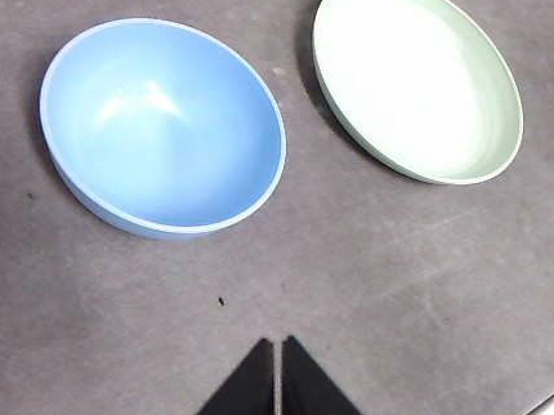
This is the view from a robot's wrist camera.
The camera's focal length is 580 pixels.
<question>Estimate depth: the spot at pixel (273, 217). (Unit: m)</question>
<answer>That's 0.39 metres.</answer>
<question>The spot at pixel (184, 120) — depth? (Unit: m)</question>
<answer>0.38 metres.</answer>
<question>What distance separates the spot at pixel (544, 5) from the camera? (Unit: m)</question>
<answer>0.65 metres or so.</answer>
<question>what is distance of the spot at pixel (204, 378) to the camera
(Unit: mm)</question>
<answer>I'd say 330 millimetres.</answer>
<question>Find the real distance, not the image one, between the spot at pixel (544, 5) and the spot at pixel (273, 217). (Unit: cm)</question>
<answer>That's roughly 46 centimetres.</answer>
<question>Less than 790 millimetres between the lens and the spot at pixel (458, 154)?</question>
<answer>Yes.</answer>
